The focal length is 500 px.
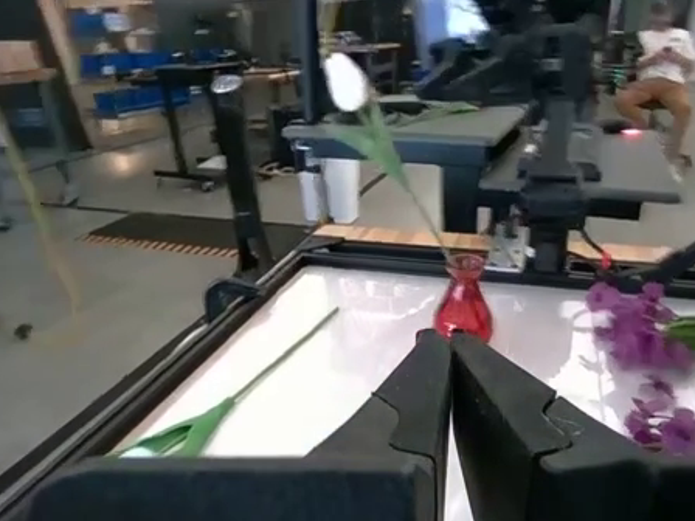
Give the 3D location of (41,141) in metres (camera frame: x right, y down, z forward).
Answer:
(-2.219, -0.866, 3.926)

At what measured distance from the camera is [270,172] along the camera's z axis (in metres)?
4.406

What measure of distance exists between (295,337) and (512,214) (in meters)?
0.423

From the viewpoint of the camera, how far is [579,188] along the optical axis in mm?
606

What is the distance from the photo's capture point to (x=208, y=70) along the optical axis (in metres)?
3.846

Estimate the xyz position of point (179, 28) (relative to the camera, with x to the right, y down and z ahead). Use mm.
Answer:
(-1207, -1683, 3799)

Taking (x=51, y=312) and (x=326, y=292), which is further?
(x=51, y=312)

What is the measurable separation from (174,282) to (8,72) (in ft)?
6.560

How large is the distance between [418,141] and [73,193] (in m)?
3.821

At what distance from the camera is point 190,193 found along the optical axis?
13.462ft

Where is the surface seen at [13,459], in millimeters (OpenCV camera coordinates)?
(-1019, 613, 1650)

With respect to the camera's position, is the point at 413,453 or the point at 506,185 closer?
the point at 413,453

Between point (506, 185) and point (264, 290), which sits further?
point (506, 185)

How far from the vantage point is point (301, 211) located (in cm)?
348.3

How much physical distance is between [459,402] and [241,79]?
2.499 m

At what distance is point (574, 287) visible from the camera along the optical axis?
2.120 ft

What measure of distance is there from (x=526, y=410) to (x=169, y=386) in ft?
1.698

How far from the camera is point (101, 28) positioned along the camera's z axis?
5.144 m

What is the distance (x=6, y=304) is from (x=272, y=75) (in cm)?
266.8

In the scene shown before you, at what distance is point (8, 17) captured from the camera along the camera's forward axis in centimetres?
408.4

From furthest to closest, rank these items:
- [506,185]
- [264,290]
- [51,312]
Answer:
[51,312] > [506,185] > [264,290]

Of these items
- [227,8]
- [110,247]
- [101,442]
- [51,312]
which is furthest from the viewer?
[227,8]

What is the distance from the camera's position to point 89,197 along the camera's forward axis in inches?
163.46
